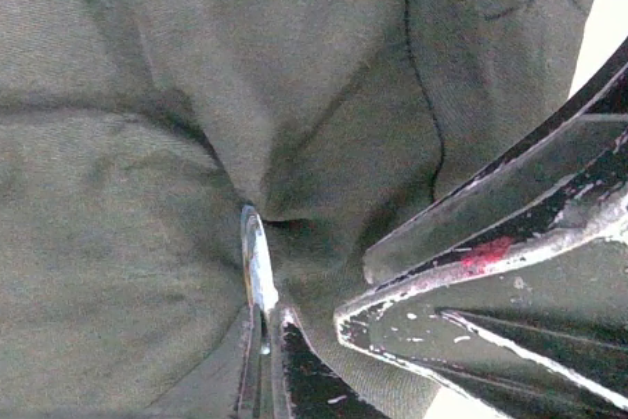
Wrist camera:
Q1. Please report the left/right offset of the brooch at 256,257 from the gripper.
A1. 0.3 cm left

Q2. How much more must the gripper move forward for its fingers to be level with the brooch at 256,257?
A2. 1.7 cm

